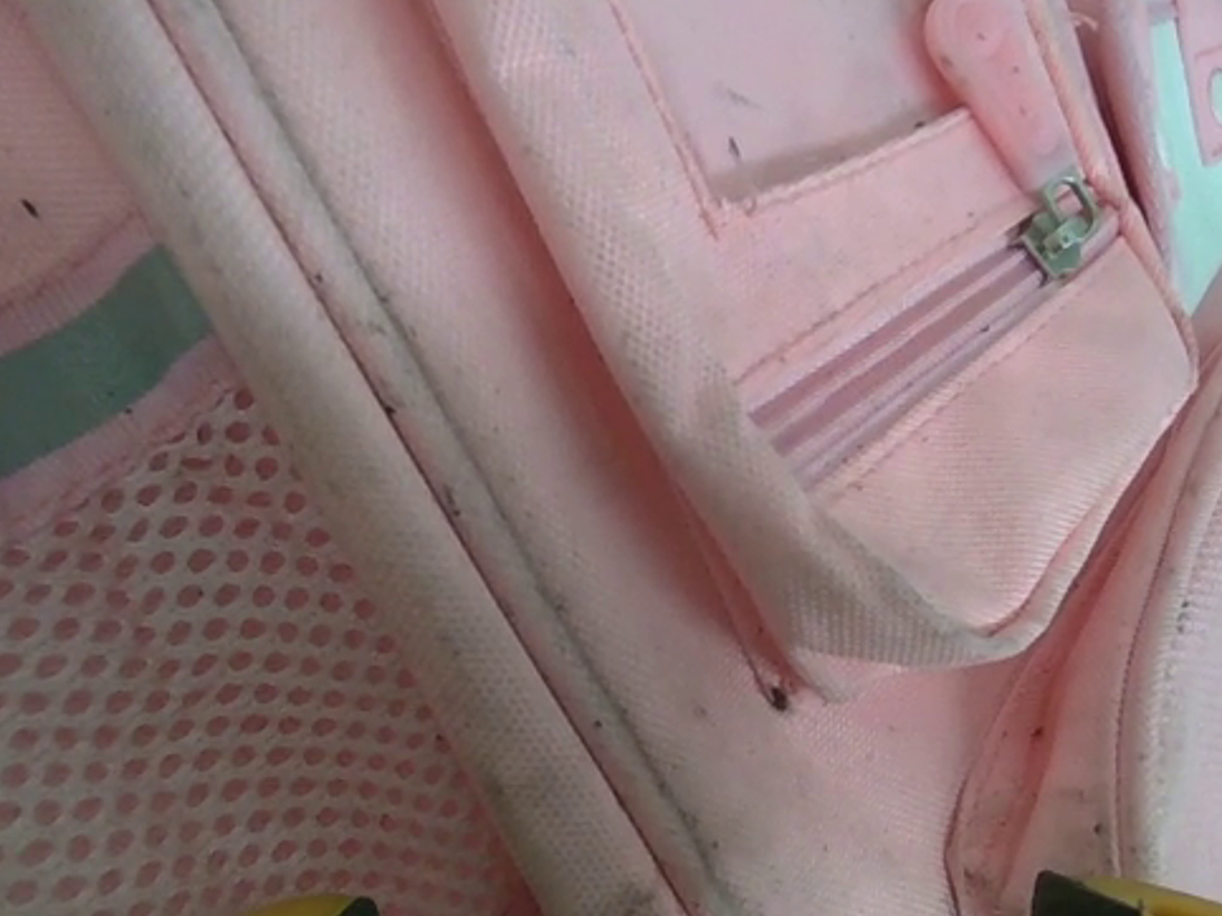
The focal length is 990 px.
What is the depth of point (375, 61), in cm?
8.6
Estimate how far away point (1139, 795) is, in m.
0.124
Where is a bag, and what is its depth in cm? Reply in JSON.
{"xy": [598, 509], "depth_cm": 9.0}
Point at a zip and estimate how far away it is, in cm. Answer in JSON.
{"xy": [836, 408], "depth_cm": 11.5}
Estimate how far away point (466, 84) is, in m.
0.089
